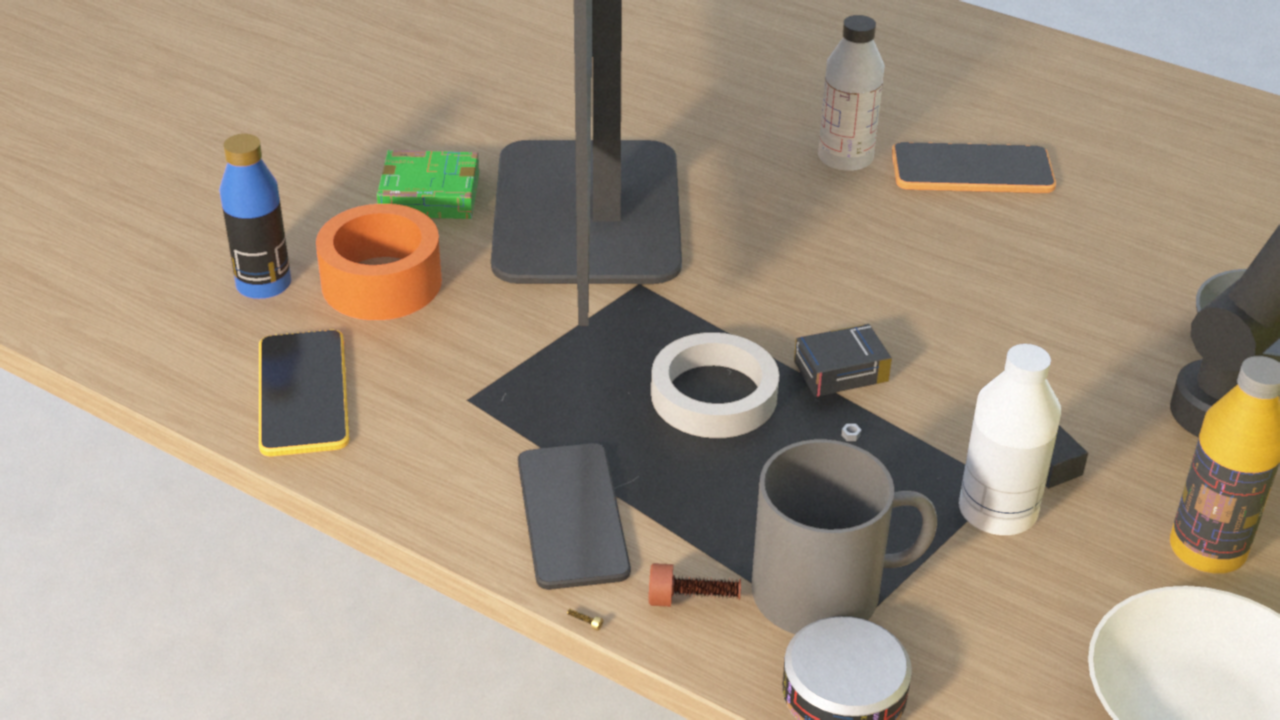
Give me the direct distance from the bottle at (253,220) to pixel (235,192).
0.03 metres.
Relative to the camera, is the phone at (973,167) farther off than the box at (842,359)?
[A] No
[B] Yes
B
pixel (1255,604) or pixel (235,192) nearer to camera
[A] pixel (235,192)
[B] pixel (1255,604)
B
Give me the depth of the bottle at (253,220).
[A] 0.80 metres
[B] 1.47 metres
[C] 2.71 metres
B
Please tell me the depth of pixel (256,193) as seen from the camera.
[A] 2.90 metres
[B] 11.41 metres
[C] 5.75 metres
[D] 1.46 metres
D
Please report the distance between the lens and pixel (959,316).
[A] 5.10 metres
[B] 1.52 metres
[C] 0.83 metres
[D] 2.78 metres
B
Which is the far one, pixel (197,132) or pixel (1155,563)?
[A] pixel (1155,563)
[B] pixel (197,132)
B
Between the box at (842,359) and pixel (197,132), how far is it?
[A] 7.28 metres
[B] 0.70 metres
[C] 3.34 metres
[D] 1.53 metres
B
